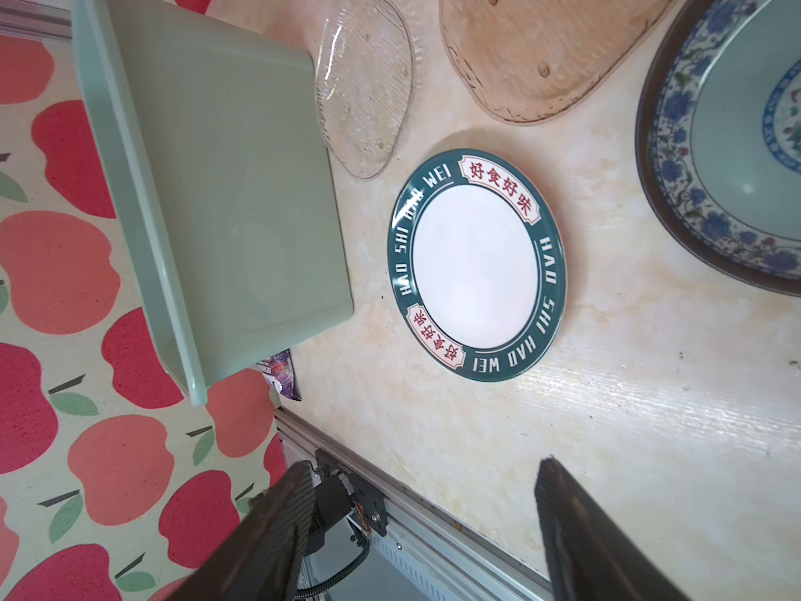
**I need to line up with the mint-green plastic bin at (199,96). How far sideways? A rough figure will do.**
197 mm to the left.

**Which way, up or down in its own camera frame, should the end effector shift to point directly at the grey-blue patterned plate at (766,144)?**
Up.

**What is the depth gap between the gripper fingertips and the grey-blue patterned plate at (766,144), along the approach direction only? A rough figure will do.**
About 104 mm.

**From the hand camera, give the mint-green plastic bin at (199,96)'s vertical offset from the gripper centerline. A rough figure will do.**
94 mm up.

**How far forward of the tool tip is the mint-green plastic bin at (199,96), along the tool axis? A rough figure will do.**
About 280 mm.

**The grey-blue patterned plate at (766,144), left of the hand or right of it?**
Right.

